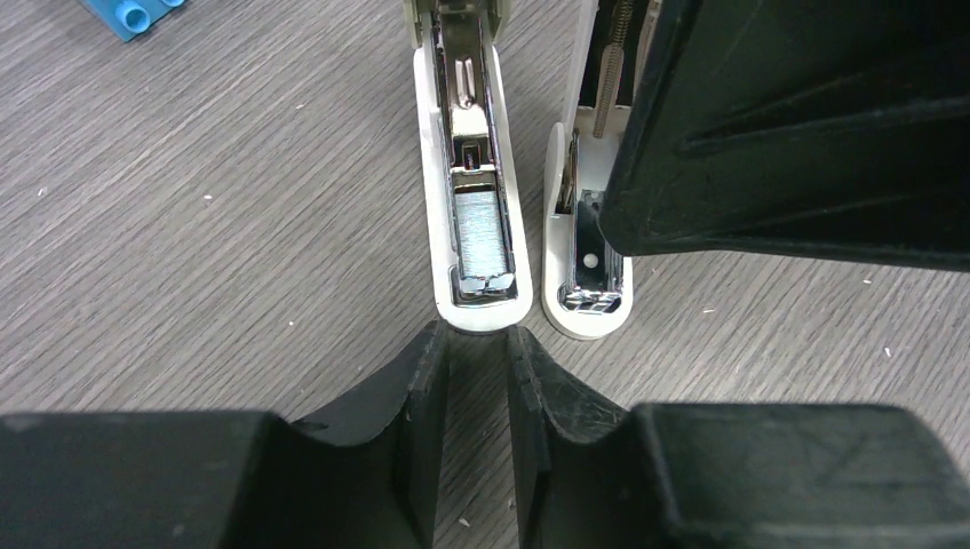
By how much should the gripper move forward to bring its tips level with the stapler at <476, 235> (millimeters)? 17mm
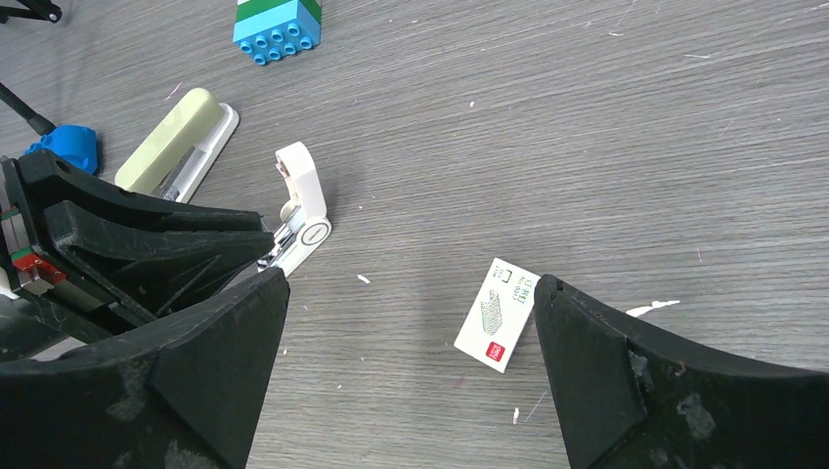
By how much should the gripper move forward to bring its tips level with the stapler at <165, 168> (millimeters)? 169mm
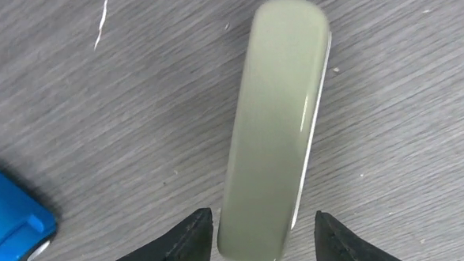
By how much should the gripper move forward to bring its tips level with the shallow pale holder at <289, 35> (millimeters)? 31mm
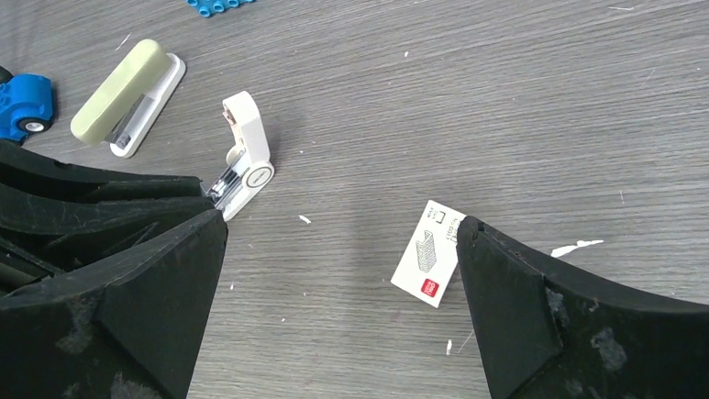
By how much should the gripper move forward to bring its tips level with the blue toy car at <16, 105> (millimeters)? 229mm
